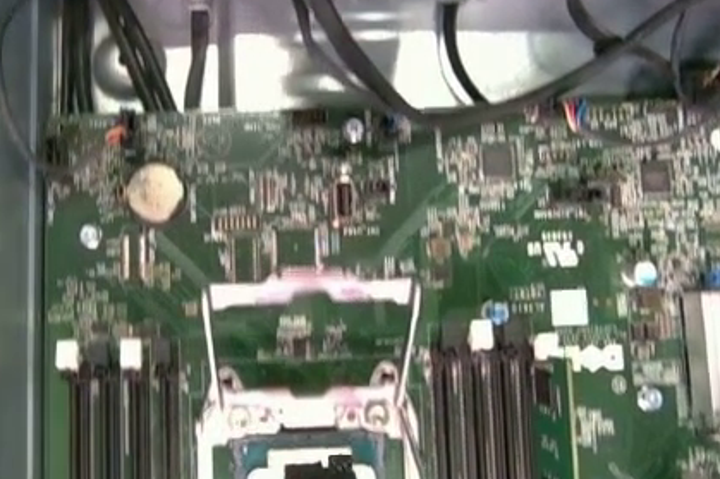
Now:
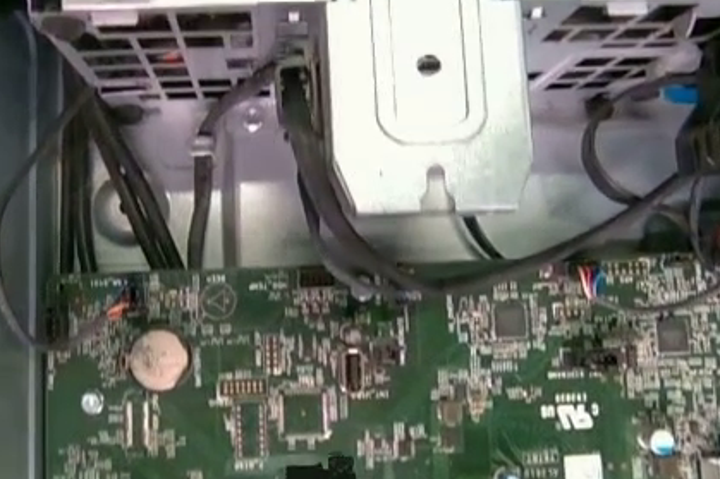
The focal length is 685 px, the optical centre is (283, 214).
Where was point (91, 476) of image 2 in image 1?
[89, 307]
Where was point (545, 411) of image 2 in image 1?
[532, 248]
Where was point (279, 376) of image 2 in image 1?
[272, 213]
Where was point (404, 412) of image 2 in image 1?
[394, 248]
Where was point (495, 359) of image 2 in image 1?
[483, 198]
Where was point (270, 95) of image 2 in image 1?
out of view
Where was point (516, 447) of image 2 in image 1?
[503, 282]
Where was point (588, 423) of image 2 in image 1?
[573, 260]
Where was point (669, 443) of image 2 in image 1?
[652, 275]
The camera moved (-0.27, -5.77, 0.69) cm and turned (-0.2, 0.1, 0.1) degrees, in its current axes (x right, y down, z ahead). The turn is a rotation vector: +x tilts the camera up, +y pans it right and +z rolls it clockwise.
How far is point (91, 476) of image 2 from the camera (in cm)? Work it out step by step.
In image 1: (89, 307)
Lens distortion: small
Without the rotation = (89, 307) rotated by (0.2, -0.1, -0.1) degrees = (88, 305)
Shift in y = 305 - 476 = -171 px
Pixels from centre = 305 - 214 = 91 px
Depth = (focal length * move down - pixels from centre * move ahead) / shift = (685 * (-5.77) - 91 * 0.69) / (-171) = (-3952.45 - 62.79) / (-171) = -4015.24 / (-171) = 23.5 cm
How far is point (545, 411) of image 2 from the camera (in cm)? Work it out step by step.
In image 1: (532, 248)
Lens distortion: small
Without the rotation = (532, 248) rotated by (0.2, -0.1, -0.1) degrees = (531, 245)
Shift in y = 245 - 411 = -166 px
Pixels from centre = 245 - 214 = 31 px
Depth = (focal length * move down - pixels from centre * move ahead) / shift = (685 * (-5.77) - 31 * 0.69) / (-166) = (-3952.45 - 21.39) / (-166) = -3973.84 / (-166) = 23.9 cm
